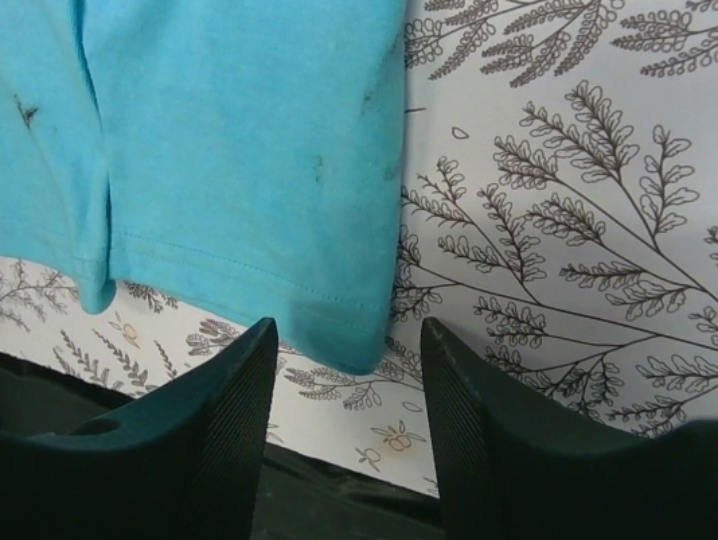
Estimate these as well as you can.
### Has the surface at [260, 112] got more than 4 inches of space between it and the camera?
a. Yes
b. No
a.

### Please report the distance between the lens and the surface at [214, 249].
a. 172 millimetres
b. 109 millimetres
a.

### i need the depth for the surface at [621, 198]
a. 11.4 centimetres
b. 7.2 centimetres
a.

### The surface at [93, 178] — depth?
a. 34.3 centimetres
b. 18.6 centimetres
b.

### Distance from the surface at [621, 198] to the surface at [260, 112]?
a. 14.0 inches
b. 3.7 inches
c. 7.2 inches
b.

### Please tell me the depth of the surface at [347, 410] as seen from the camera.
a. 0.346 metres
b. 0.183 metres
b.

